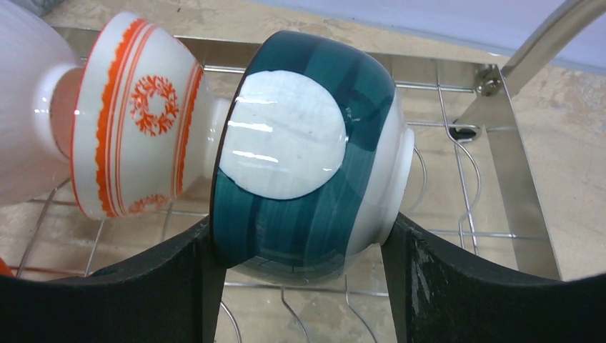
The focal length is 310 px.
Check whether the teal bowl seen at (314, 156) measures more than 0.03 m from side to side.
Yes
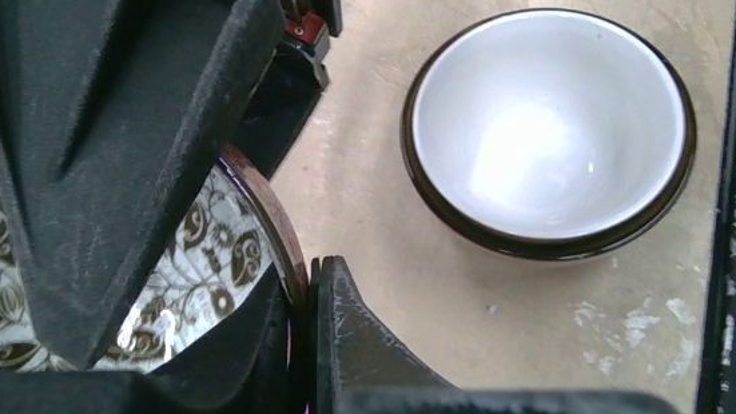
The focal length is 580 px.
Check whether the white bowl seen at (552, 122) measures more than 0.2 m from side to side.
No
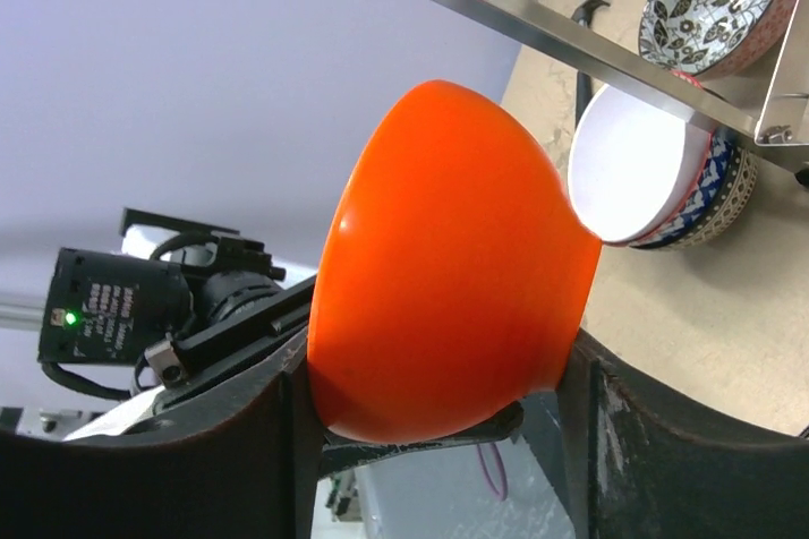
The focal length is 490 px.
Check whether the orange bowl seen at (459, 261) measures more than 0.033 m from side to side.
Yes
